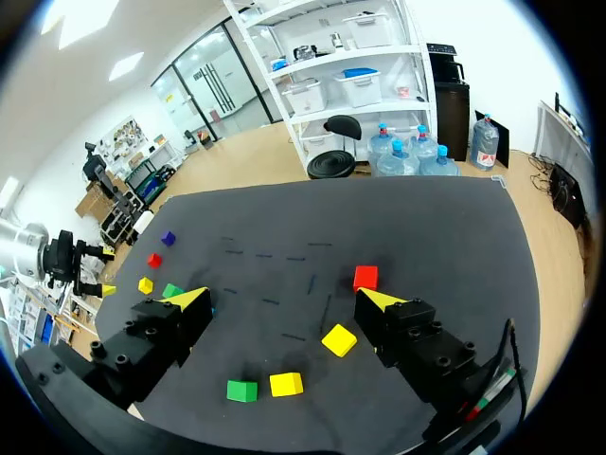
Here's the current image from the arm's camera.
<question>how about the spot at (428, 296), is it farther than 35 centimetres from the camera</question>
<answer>No</answer>
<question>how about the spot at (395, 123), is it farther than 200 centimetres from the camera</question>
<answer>No</answer>
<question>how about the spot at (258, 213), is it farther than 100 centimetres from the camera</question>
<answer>No</answer>
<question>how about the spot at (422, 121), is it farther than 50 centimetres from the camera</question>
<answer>Yes</answer>
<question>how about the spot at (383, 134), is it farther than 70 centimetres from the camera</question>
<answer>Yes</answer>
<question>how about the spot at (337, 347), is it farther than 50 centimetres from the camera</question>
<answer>No</answer>
